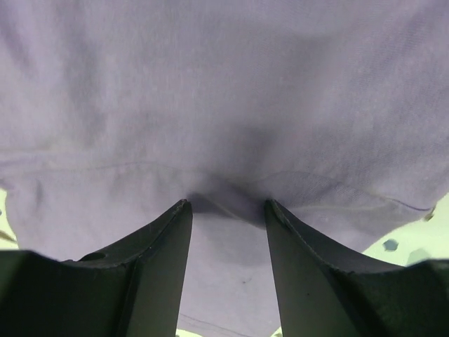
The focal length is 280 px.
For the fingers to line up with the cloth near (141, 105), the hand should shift 3.8 cm to the left.
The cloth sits 12.3 cm from the camera.
